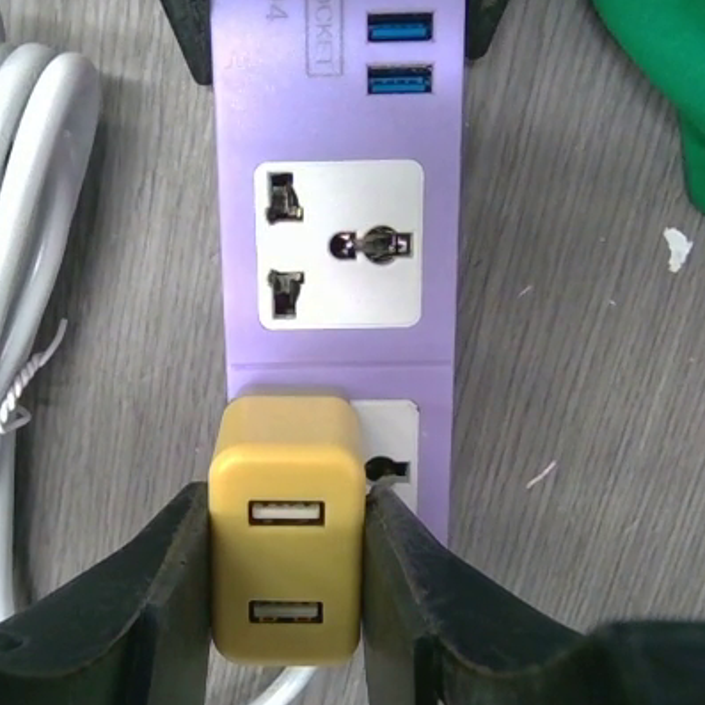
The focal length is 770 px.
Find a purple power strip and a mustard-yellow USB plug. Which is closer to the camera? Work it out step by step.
Purple power strip: at (301, 112), depth ~ 14.8 cm
Mustard-yellow USB plug: at (285, 467), depth ~ 12.4 cm
Compare the depths: 12.4 < 14.8
Closer: mustard-yellow USB plug
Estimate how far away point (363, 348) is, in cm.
16.1
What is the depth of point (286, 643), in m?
0.131
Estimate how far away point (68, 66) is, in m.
0.144
